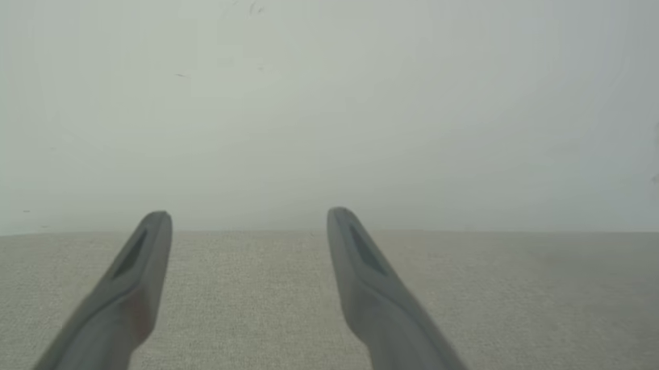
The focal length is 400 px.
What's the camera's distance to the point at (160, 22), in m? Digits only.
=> 0.524
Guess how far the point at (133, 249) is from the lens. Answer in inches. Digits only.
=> 3.2
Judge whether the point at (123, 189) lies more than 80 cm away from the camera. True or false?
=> false
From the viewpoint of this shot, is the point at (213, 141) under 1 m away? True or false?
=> true
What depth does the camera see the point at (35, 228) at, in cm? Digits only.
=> 61.6
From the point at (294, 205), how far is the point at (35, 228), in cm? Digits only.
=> 45.5
